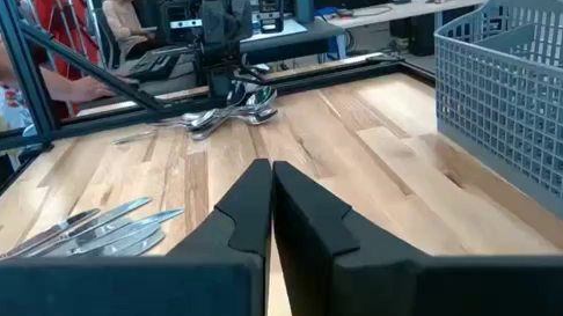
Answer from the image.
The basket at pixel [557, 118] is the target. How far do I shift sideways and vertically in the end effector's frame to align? 0.259 metres right and 0.058 metres down.
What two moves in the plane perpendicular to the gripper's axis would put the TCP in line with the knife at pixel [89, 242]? 0.174 metres left and 0.216 metres down.
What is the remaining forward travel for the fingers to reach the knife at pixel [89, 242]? 0.237 metres.
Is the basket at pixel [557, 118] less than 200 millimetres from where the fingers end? No.
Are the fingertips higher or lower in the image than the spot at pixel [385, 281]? Higher.
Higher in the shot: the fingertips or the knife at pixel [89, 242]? The fingertips.
